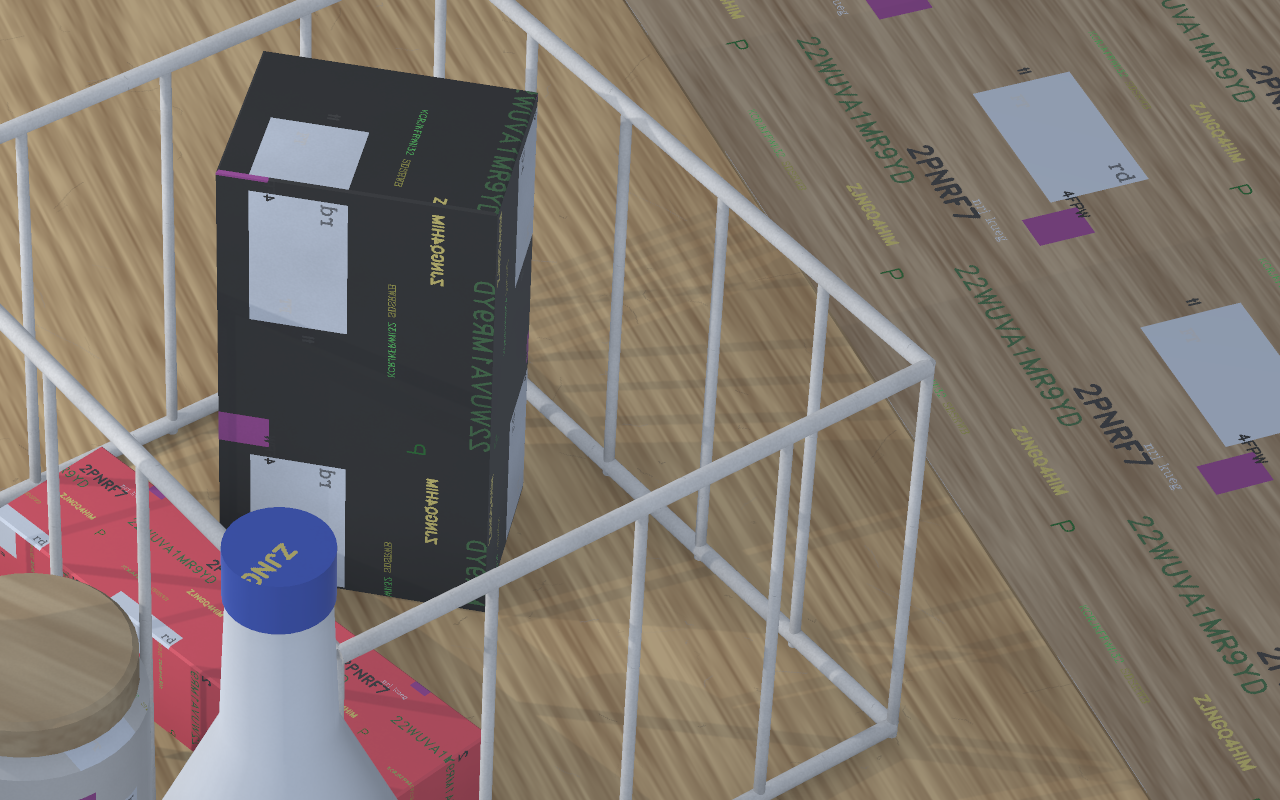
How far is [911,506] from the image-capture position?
5.717 feet

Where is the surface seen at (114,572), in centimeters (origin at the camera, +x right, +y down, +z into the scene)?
(-17.0, 5.6, 179.6)

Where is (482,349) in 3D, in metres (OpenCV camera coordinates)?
(-0.050, -0.016, 1.769)

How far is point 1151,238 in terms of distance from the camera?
3.074m

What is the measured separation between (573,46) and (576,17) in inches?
0.70

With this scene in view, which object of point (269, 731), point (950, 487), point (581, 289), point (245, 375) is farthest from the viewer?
point (950, 487)

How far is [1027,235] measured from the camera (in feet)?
10.078

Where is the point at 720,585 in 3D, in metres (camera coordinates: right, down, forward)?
(0.027, 0.062, 1.861)

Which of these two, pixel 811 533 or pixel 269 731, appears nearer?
pixel 269 731

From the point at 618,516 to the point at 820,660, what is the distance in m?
0.200

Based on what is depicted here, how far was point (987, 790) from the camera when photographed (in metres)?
1.795

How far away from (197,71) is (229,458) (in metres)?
0.274

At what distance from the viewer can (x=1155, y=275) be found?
305.1cm

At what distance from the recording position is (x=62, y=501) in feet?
5.971

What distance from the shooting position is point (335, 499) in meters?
1.825

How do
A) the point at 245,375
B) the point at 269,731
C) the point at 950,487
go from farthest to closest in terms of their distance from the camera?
the point at 950,487 → the point at 245,375 → the point at 269,731

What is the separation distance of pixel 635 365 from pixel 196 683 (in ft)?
0.804

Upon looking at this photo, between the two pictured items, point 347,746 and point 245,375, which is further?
point 245,375

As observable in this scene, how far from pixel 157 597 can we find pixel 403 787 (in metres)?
0.116

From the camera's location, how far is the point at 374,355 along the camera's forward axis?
5.838 ft

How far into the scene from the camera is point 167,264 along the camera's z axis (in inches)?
73.02

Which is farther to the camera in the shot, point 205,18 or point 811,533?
point 205,18

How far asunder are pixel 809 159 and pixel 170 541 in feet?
4.399
